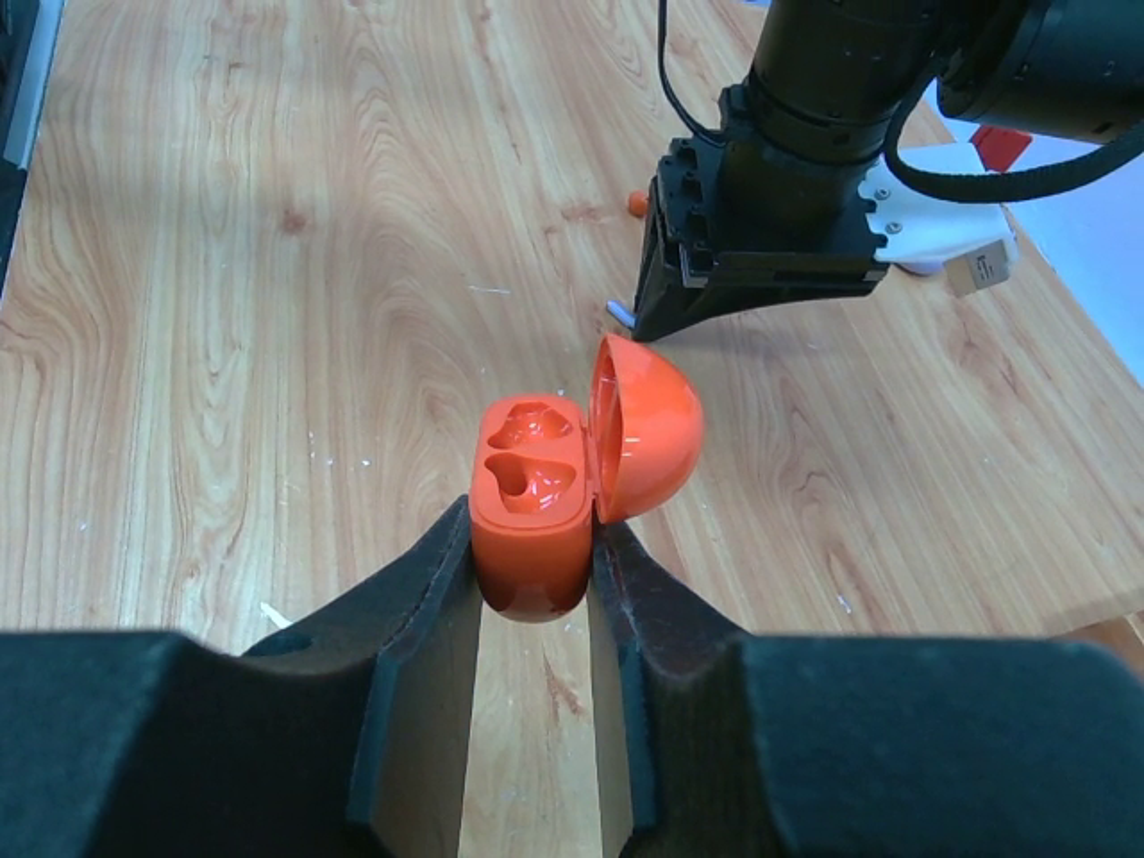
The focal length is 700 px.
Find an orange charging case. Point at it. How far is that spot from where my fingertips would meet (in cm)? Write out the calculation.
Where the fingertips would meet: at (536, 516), depth ~ 14.9 cm
Orange charging case: at (549, 463), depth ~ 12.2 cm
Forward = object depth - fingertip depth = 12.2 - 14.9 = -2.7 cm
Right of the fingertips ~ 0.3 cm
Down from the fingertips ~ -1.3 cm
Straight-line distance = sqrt(forward**2 + right**2 + down**2) = sqrt((-2.7)**2 + 0.3**2 + (-1.3)**2) = 3.0 cm
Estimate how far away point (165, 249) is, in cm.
32.2
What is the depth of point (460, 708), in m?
0.11
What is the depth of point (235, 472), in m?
0.28
